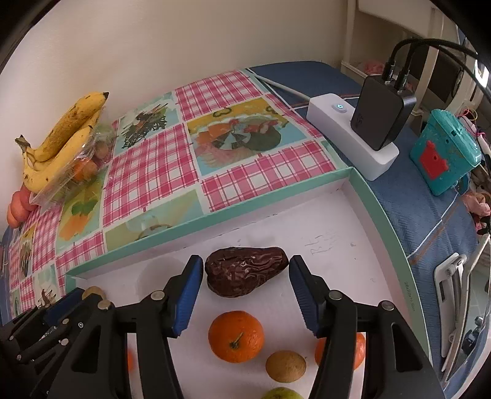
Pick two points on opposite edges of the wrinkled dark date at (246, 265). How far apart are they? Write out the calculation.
Real size ~ 3.1 cm
Edges: (246, 247), (246, 294)
Apparent size = 294 - 247 = 47 px
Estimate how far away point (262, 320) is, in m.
0.12
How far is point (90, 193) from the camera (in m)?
0.20
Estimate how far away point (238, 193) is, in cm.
16.3
